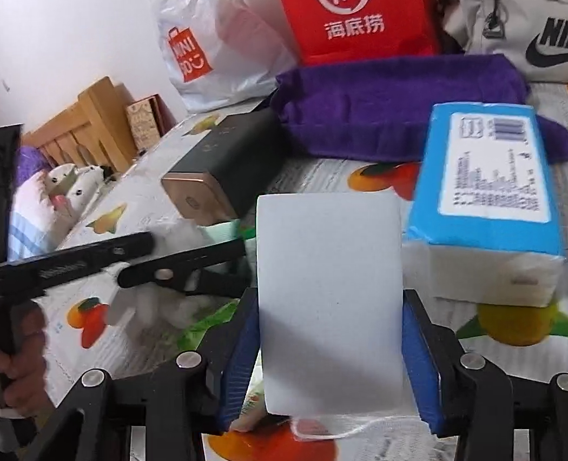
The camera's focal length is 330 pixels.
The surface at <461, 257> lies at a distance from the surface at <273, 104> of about 38.1 cm.
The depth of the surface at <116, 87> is 94.3 cm.
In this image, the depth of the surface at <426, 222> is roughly 16.7 cm.
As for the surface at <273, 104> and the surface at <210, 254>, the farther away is the surface at <273, 104>.
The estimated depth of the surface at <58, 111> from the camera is 121.6 cm.
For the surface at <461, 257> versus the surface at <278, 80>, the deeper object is the surface at <278, 80>.
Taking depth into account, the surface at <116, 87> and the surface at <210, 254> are 98.1 cm apart.
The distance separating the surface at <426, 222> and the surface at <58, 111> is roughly 163.9 cm.
